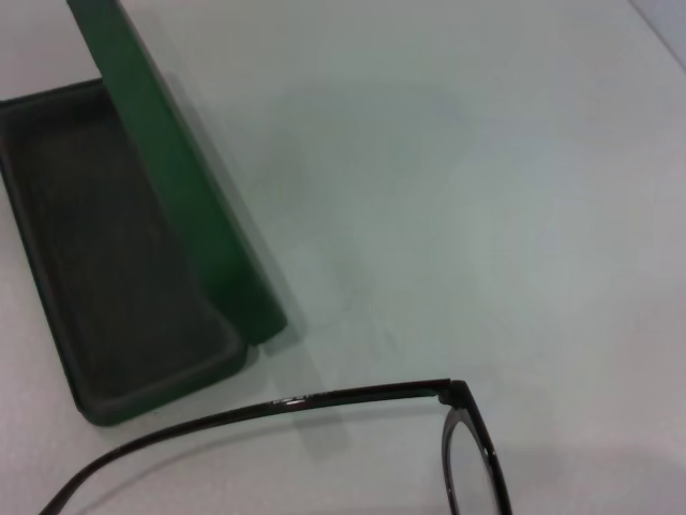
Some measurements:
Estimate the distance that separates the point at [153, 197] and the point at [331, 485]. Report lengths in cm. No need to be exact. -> Estimated: 16 cm.
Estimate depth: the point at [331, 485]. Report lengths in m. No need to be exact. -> It's 0.26 m away.
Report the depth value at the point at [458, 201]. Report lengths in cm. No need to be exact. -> I'd say 35 cm.
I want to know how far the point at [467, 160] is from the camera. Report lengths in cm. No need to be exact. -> Depth: 37 cm.
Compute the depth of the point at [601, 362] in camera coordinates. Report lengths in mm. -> I'd estimate 314 mm.
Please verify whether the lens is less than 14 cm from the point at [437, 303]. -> No.
